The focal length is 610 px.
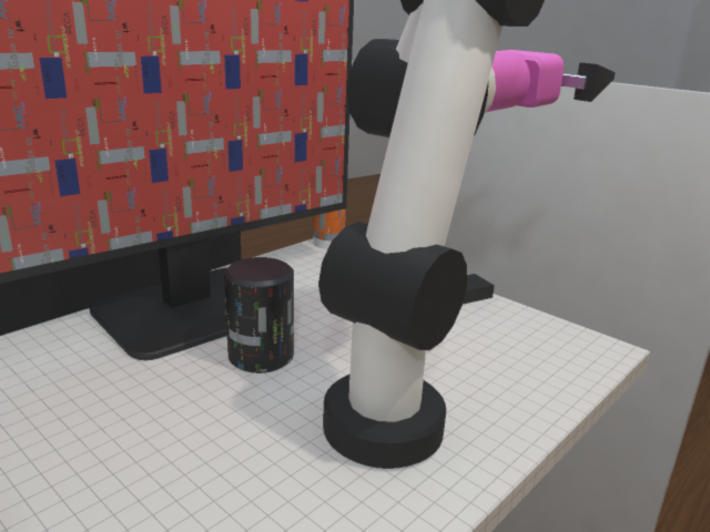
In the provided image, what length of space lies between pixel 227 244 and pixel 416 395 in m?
0.819

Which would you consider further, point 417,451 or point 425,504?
point 417,451

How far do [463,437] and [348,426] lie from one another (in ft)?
0.394

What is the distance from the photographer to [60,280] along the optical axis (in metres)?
1.039

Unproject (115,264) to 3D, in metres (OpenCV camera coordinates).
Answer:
(-0.432, -0.003, 1.106)

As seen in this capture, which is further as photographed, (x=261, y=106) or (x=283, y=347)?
(x=261, y=106)

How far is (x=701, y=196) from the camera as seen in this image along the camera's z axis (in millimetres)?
954

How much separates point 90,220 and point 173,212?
0.314 ft

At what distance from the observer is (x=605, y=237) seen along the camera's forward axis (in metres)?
1.077

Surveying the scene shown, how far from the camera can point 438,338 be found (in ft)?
1.694

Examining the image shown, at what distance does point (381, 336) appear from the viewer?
51.0 centimetres

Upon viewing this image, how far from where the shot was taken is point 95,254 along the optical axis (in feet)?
2.237

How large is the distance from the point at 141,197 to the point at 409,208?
35.6cm

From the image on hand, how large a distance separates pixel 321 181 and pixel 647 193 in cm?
55.0

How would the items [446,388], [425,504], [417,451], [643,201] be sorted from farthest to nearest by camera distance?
[643,201] → [446,388] → [417,451] → [425,504]

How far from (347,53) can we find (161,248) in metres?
0.355

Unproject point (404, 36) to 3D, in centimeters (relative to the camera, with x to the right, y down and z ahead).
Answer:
(4.2, -19.4, 51.7)

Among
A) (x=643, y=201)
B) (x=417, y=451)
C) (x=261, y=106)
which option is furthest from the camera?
(x=643, y=201)

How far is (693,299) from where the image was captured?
3.287 feet

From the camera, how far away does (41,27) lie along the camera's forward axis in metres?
0.577

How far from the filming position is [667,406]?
3.539 ft

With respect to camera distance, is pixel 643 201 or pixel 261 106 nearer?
pixel 261 106

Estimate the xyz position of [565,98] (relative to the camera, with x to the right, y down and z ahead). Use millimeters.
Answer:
(364, -291, 1061)
